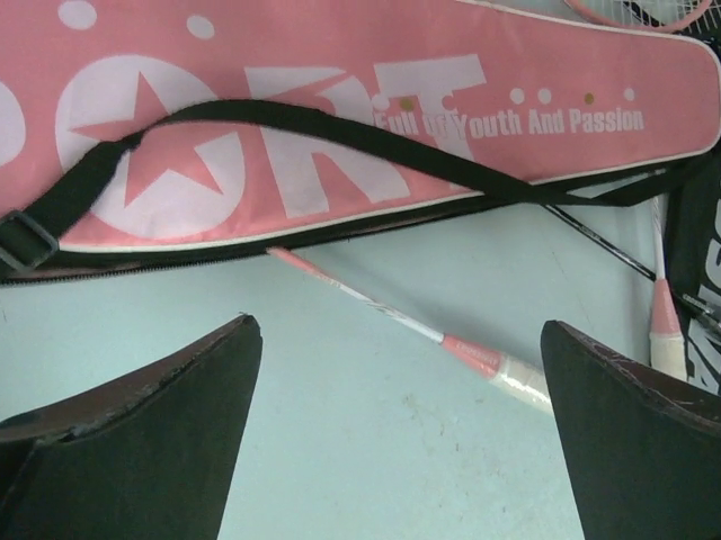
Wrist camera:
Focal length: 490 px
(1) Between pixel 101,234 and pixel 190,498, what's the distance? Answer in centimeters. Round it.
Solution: 20 centimeters
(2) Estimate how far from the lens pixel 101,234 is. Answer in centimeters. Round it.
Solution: 27 centimeters
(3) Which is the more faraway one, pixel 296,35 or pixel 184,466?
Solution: pixel 296,35
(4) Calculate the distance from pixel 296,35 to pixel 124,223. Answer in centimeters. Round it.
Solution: 16 centimeters
